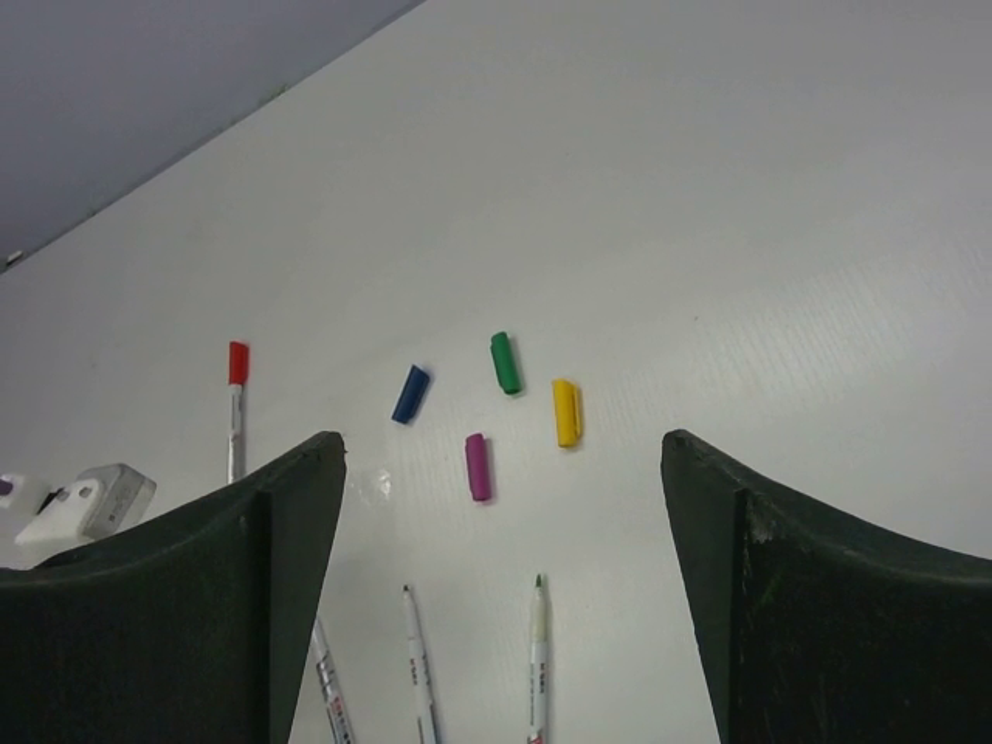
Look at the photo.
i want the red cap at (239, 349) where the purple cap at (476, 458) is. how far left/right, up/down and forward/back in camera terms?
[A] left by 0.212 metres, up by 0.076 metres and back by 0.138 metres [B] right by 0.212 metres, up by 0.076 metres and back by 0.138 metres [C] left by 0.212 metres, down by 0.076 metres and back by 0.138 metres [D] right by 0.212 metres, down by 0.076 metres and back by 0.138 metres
D
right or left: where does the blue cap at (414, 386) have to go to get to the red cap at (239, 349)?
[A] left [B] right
A
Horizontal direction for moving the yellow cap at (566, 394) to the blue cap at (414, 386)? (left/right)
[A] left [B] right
A
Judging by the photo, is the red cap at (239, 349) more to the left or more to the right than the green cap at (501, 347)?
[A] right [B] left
B
